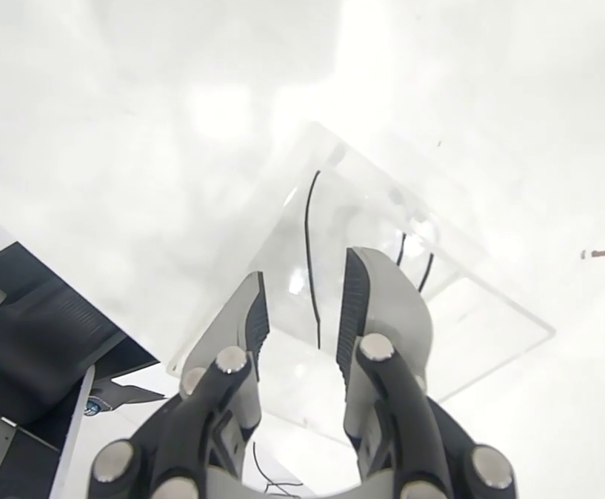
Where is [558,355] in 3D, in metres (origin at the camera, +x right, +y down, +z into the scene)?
(0.132, 0.055, 0.166)

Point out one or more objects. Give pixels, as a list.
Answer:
- clear plastic tray [467, 323]
- thin black zip tie [308, 240]

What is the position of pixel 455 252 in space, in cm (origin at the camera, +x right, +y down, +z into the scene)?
(6.3, 0.2, 13.7)

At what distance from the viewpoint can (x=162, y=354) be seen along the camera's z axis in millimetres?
174

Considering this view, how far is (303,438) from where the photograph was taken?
0.215 metres

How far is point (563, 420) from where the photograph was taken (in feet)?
0.640

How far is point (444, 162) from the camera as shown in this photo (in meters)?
0.119

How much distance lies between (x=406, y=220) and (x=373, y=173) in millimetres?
24

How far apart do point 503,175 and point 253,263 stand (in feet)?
0.332

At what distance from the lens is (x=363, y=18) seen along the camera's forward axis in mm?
99

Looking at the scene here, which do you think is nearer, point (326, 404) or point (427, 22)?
point (427, 22)

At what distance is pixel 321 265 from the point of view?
0.142 metres

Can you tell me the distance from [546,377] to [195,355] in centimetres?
18.9

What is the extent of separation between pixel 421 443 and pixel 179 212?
0.370ft

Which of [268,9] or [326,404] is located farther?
[326,404]

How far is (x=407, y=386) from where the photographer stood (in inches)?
2.96

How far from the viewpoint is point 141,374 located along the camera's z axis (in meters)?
0.659

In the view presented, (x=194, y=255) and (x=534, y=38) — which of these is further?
(x=194, y=255)
